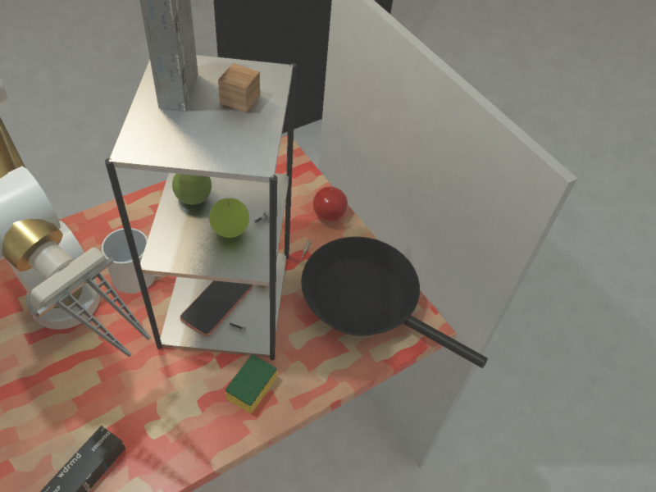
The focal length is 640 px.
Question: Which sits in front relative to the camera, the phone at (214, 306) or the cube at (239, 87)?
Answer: The cube

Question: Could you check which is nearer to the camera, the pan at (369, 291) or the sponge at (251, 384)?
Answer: The sponge

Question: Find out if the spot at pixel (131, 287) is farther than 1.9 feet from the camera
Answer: Yes

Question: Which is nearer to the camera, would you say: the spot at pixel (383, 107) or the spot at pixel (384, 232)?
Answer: The spot at pixel (383, 107)

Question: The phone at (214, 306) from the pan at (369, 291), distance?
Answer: ~1.0 feet

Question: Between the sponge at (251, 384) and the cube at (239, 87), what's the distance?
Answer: ~1.7 feet

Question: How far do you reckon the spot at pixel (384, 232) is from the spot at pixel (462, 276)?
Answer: ~0.9 feet

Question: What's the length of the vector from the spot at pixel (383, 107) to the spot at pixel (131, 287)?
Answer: ~2.1 feet

